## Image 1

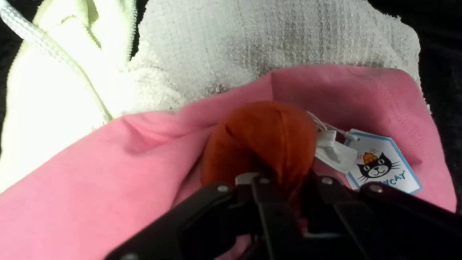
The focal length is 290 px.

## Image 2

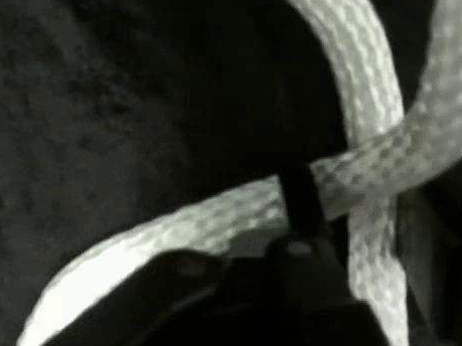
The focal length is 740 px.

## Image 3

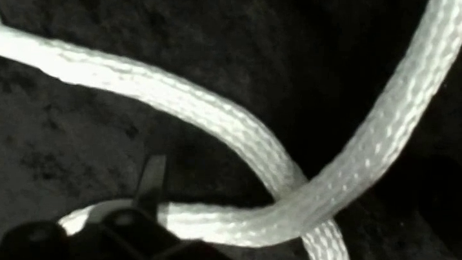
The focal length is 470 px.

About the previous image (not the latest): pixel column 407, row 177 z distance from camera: 15.2 centimetres
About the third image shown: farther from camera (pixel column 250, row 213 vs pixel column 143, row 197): pixel column 250, row 213
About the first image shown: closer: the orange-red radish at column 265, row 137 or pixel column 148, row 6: the orange-red radish at column 265, row 137
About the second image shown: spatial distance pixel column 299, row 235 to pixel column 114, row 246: 6.8 centimetres
